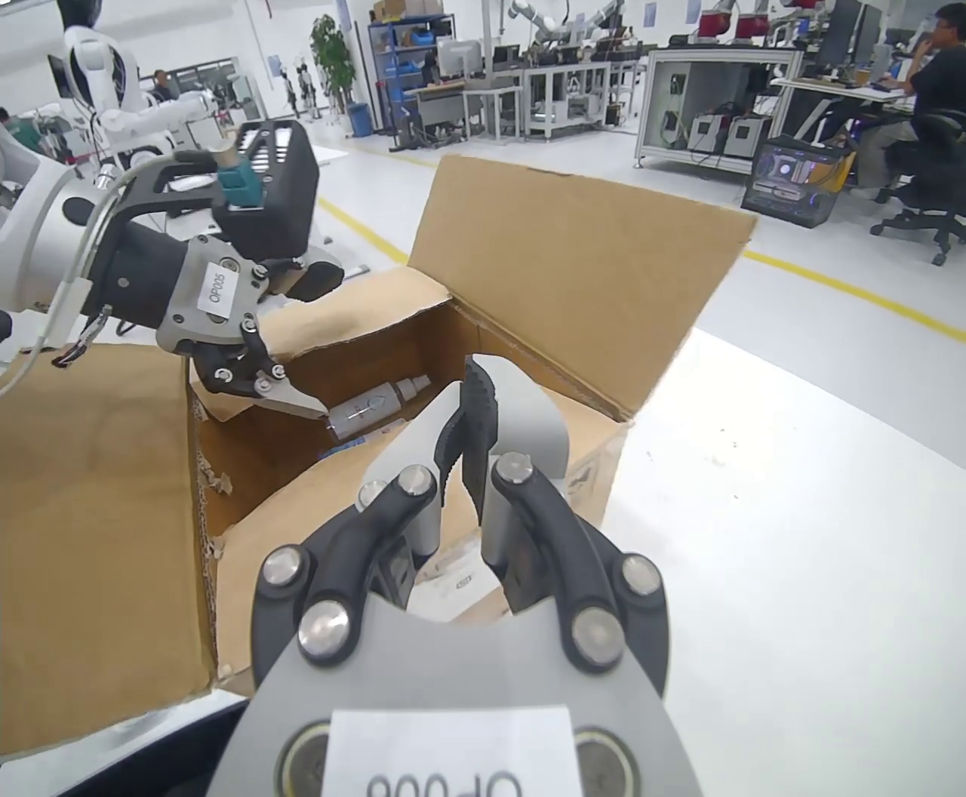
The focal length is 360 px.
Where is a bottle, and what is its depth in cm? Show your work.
Pixel: (370, 407)
Opposite edges: (329, 428), (427, 377)
Span in the image = √((427 - 329)² + (428 - 377)²) = 110 px
Actual span ≈ 12.9 cm
Depth = focal length · actual span / span in the image = 360 · 12.9 / 110 = 42.2 cm
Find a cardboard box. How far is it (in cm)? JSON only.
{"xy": [612, 256], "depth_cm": 22.6}
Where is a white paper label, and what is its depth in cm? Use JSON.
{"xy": [504, 751], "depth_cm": 4.8}
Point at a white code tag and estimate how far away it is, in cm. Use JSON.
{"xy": [216, 297], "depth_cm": 21.5}
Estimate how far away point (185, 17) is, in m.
4.476
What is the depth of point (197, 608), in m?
0.157
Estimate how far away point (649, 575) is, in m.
0.072
